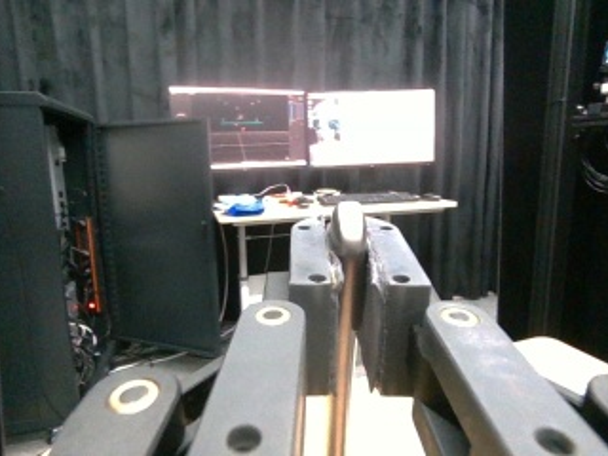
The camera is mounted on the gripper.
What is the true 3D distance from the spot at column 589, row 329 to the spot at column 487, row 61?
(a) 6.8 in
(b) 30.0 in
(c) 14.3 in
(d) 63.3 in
d
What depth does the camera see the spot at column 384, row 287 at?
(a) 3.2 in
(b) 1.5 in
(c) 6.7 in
a
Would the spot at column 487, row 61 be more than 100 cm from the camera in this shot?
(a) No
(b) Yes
b
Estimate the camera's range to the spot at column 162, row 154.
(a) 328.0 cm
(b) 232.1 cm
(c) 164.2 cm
c
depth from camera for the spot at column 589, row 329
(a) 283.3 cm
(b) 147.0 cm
b
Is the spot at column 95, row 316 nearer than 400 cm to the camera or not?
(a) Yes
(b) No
a
